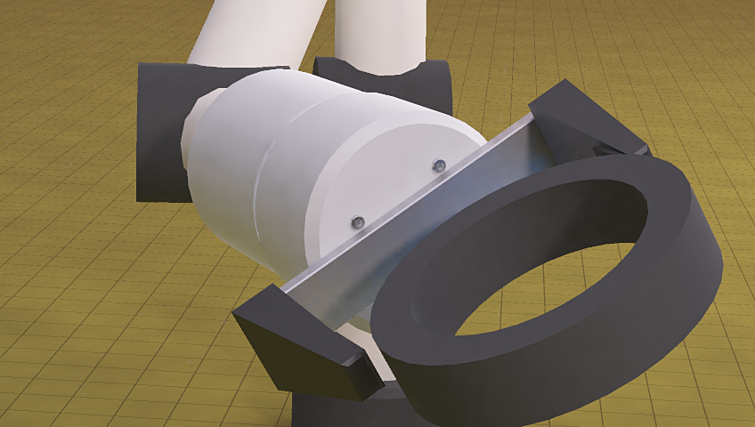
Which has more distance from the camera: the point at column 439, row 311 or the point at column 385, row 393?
the point at column 385, row 393
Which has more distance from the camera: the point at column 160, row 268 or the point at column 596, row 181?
the point at column 160, row 268
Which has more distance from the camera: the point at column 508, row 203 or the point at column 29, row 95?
the point at column 29, row 95
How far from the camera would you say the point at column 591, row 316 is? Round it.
approx. 52 centimeters
